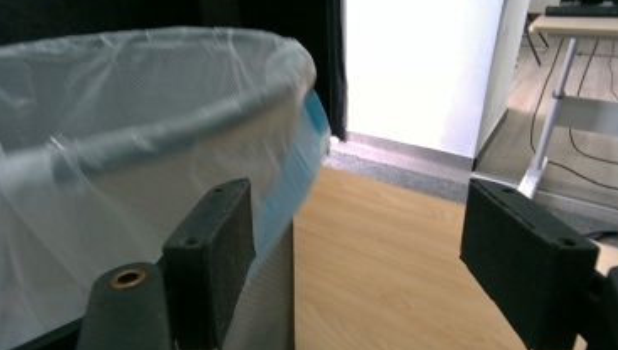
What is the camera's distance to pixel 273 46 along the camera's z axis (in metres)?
0.252

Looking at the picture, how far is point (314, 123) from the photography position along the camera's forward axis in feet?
0.732

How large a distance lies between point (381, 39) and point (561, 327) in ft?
5.839

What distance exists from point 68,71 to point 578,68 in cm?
312.7

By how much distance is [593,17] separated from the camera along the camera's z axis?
3.965ft

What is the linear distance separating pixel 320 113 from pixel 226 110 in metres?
0.094

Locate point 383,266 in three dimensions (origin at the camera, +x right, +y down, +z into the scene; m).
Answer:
(0.089, 0.110, 0.432)

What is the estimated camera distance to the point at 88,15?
110.1 centimetres

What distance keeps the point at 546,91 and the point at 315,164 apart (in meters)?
2.984

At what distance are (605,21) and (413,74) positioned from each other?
0.715 m

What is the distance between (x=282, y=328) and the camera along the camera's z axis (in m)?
0.289

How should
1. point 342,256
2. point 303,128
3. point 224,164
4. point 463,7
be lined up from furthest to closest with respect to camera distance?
point 463,7, point 342,256, point 303,128, point 224,164

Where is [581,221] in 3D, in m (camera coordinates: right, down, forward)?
(1.094, 0.186, 1.402)

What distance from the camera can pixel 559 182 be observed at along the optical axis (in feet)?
5.213

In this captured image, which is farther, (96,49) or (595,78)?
(595,78)

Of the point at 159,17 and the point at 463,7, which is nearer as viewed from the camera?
the point at 159,17

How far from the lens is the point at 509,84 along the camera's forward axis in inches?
79.46

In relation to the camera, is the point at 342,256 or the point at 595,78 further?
the point at 595,78

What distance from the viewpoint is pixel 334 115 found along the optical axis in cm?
193.9

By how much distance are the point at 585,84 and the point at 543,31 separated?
1515mm

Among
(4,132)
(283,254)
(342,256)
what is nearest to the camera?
(283,254)

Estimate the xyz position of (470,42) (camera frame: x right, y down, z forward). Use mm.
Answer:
(668, -545, 1486)

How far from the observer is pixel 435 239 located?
46.8 centimetres
